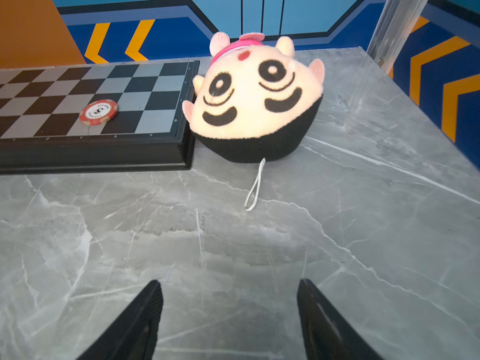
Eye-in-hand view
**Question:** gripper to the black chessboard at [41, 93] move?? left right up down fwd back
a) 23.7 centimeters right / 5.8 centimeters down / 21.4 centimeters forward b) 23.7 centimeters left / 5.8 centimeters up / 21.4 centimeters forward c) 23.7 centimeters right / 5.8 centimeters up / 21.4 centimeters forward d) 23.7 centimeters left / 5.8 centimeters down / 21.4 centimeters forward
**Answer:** b

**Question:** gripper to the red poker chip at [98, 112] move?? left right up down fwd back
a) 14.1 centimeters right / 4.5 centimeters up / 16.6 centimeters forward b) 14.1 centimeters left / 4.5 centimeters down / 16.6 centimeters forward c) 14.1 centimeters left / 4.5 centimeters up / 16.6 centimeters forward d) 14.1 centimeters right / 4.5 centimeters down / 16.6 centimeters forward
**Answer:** c

